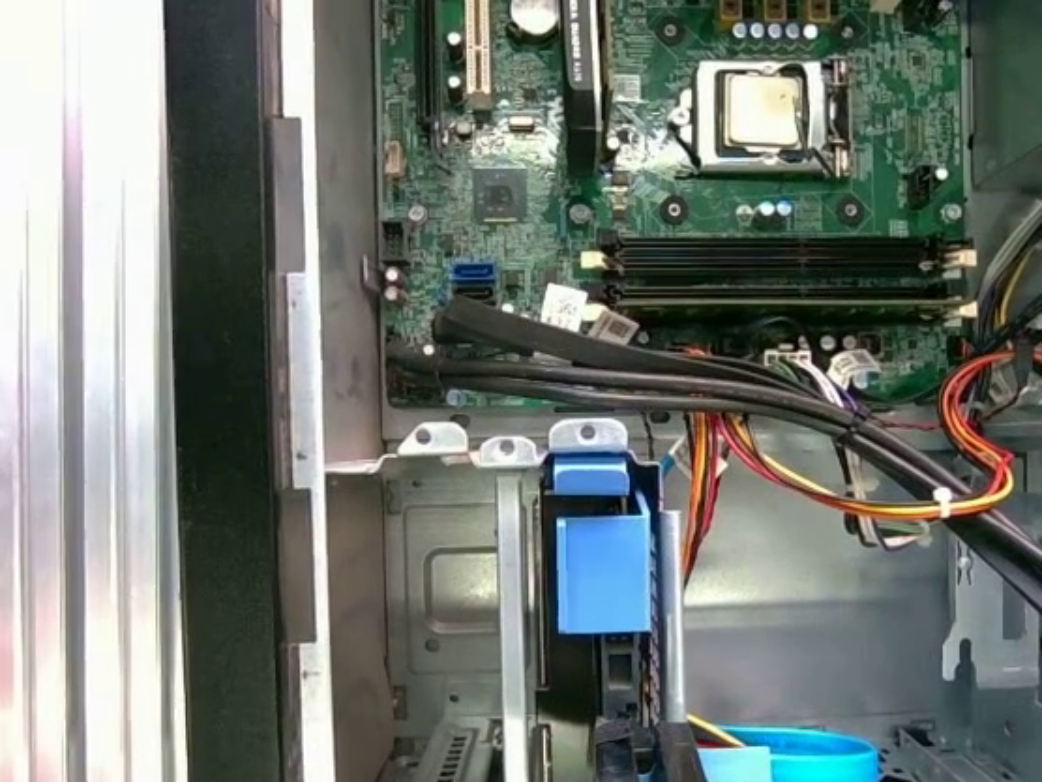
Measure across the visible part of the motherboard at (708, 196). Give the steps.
Actual size: about 24.4 cm
Edges: (381, 196), (964, 196)
Size in the image = 964 - 381 = 583 px
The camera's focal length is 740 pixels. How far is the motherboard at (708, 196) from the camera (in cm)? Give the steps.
Distance = focal length * actual size / size in the image = 740 * 24.4 / 583 = 31.0 cm
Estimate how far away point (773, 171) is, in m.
0.30
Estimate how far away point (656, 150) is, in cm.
30.6
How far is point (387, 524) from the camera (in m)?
0.32
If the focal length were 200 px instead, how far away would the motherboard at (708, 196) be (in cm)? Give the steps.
Distance = focal length * actual size / size in the image = 200 * 24.4 / 583 = 8.4 cm
